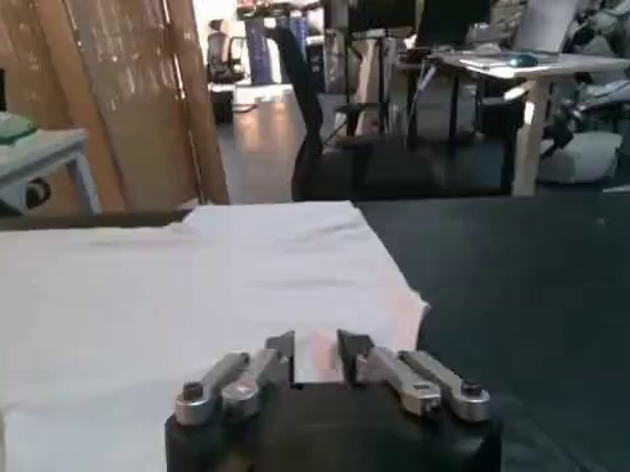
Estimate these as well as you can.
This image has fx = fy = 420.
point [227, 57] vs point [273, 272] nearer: point [273, 272]
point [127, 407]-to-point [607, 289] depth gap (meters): 0.07
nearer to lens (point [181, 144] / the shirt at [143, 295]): shirt at [143, 295]
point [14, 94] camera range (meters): 2.08
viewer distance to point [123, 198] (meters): 2.15
